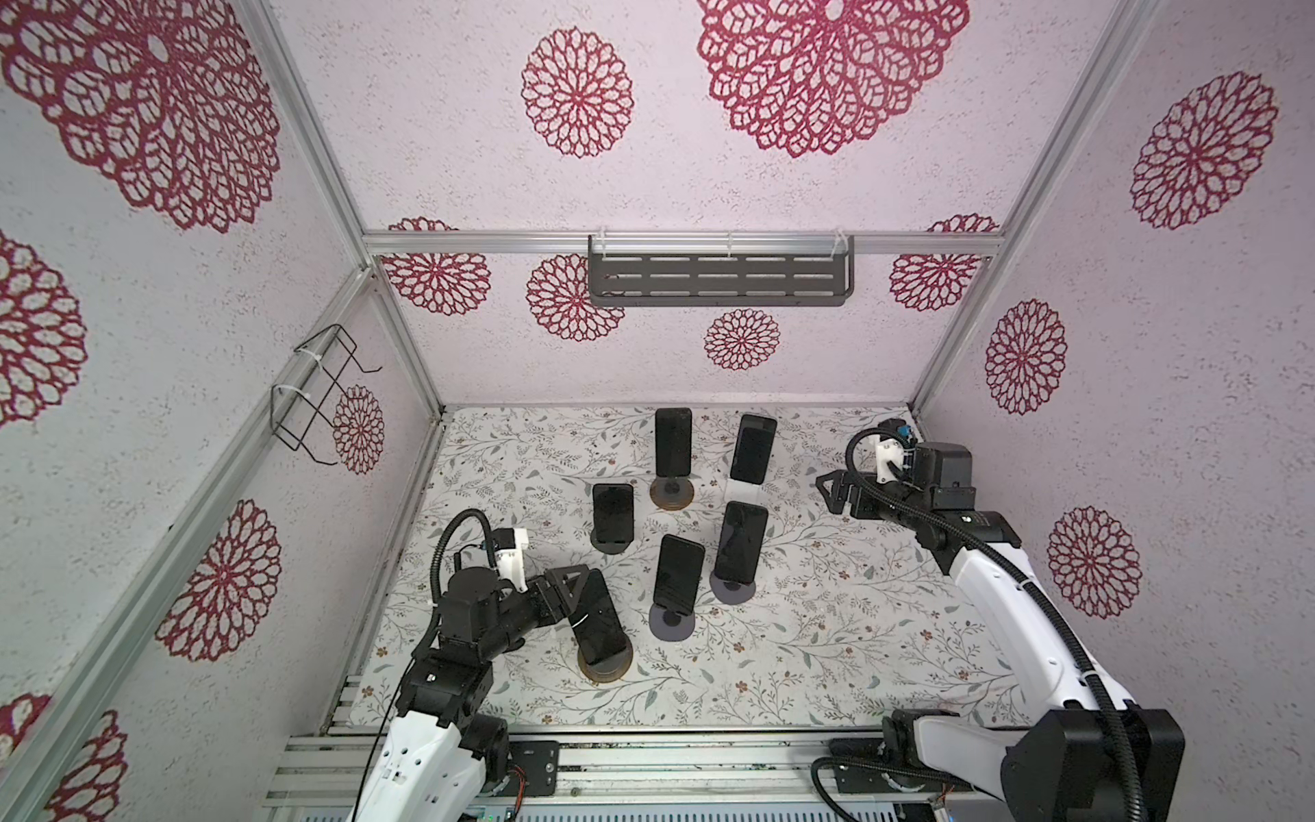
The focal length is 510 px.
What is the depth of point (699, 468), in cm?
112.4
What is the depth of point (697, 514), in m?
1.044
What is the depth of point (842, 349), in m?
1.169
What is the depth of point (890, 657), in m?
0.862
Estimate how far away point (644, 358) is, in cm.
118.8
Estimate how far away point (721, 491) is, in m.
1.082
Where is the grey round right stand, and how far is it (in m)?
(729, 591), 0.937 m
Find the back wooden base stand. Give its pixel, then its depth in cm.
(669, 493), 107.4 cm
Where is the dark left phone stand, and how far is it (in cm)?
(605, 540), 96.1 cm
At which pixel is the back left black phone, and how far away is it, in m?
(673, 432), 0.976 m
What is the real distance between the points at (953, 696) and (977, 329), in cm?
72.9
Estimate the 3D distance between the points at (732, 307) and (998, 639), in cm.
79.1
